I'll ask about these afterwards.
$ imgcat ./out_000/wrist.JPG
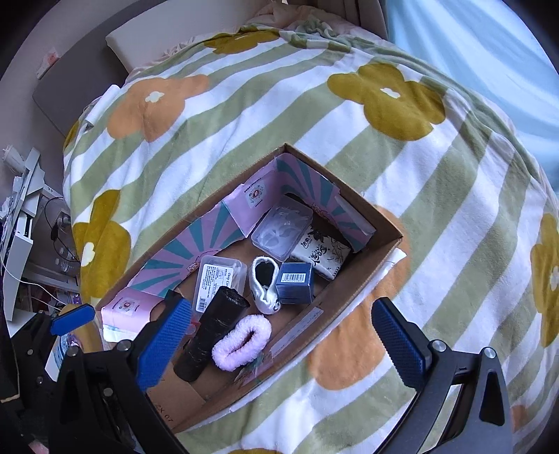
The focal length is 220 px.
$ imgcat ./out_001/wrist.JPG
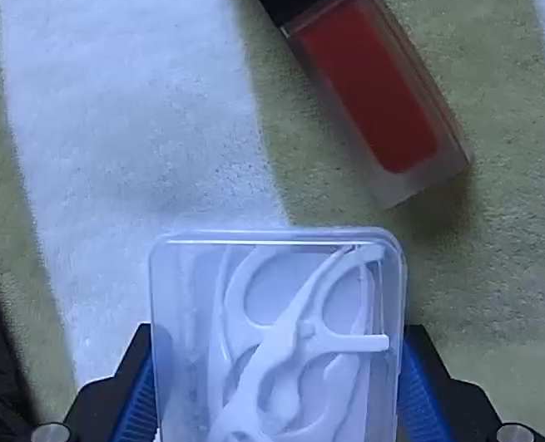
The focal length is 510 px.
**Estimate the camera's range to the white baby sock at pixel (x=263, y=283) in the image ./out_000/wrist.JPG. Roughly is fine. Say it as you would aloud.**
Twenty-five centimetres.

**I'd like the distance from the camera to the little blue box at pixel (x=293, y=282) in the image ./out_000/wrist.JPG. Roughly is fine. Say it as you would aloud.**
Twenty-three centimetres.

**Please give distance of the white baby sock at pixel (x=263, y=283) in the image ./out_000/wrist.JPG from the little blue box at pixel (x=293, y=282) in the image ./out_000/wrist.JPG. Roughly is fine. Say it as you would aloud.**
Four centimetres.

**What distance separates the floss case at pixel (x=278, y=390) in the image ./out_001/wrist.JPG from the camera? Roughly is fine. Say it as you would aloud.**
Eleven centimetres.

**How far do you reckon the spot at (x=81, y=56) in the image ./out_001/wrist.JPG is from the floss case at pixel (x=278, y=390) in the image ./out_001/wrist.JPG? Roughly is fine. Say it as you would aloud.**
Ten centimetres.

